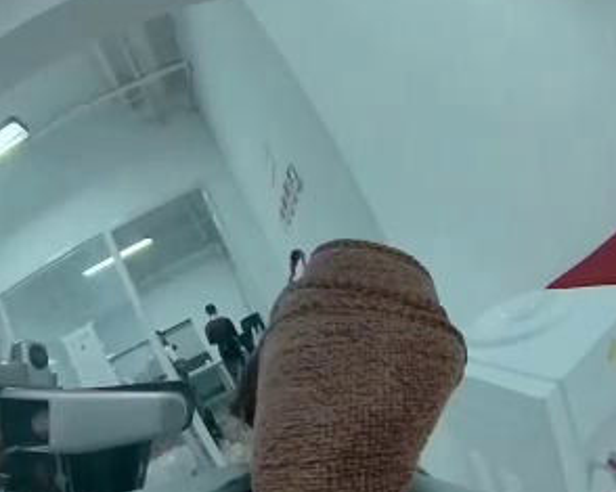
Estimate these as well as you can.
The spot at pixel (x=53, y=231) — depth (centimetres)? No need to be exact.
240 cm

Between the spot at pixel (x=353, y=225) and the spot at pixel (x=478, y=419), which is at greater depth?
The spot at pixel (x=353, y=225)

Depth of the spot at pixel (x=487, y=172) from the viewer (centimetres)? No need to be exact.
85 cm

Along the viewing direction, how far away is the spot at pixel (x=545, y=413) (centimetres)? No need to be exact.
26 cm

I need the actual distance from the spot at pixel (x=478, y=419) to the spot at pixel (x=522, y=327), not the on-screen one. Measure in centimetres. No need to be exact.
15 cm

